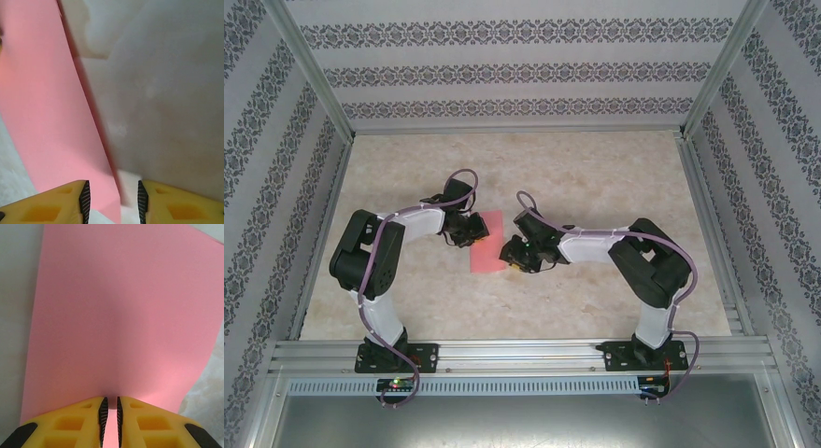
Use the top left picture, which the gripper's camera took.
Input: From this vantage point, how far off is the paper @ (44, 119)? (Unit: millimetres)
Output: roughly 123 millimetres
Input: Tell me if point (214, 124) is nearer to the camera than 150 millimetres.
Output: yep
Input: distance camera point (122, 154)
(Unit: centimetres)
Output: roughly 9.3 centimetres
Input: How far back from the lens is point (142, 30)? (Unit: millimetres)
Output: roughly 65 millimetres
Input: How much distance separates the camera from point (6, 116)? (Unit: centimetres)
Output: roughly 15.6 centimetres
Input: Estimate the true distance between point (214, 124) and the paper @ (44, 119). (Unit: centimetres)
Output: roughly 9.3 centimetres
